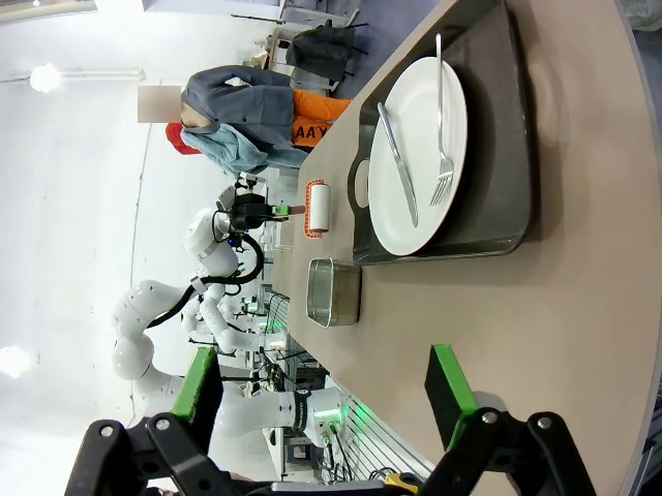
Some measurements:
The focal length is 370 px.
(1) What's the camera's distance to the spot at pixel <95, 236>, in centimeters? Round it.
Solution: 389 centimeters
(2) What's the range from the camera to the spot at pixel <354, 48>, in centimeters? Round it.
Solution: 332 centimeters
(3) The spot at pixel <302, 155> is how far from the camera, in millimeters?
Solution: 2256 millimeters
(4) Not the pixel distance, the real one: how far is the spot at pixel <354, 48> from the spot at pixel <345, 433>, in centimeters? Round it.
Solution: 344 centimeters
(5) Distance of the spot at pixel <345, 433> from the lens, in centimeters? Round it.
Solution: 103 centimeters
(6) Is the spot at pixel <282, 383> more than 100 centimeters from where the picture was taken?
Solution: yes
